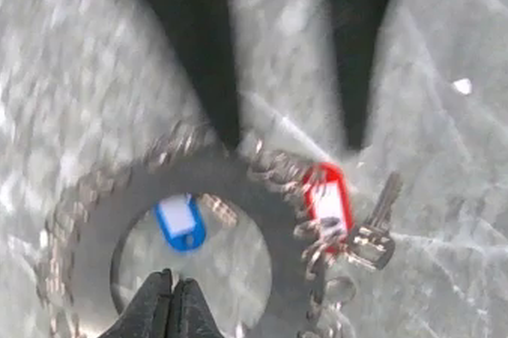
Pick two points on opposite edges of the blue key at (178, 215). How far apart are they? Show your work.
Physical span ~ 3.1 cm
Edge pixels: (172, 197), (191, 249)
Span in pixels = sqrt((191 - 172)**2 + (249 - 197)**2) = 55 px
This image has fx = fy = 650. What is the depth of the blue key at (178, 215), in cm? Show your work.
Distance = focal length * physical span / span in pixels = 650 * 3.1 / 55 = 36.6 cm
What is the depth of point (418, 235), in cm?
33.6
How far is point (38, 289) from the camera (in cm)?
36.4
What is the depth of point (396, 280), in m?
0.334
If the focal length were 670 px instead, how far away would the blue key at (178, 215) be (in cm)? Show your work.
Distance = focal length * physical span / span in pixels = 670 * 3.1 / 55 = 37.8 cm
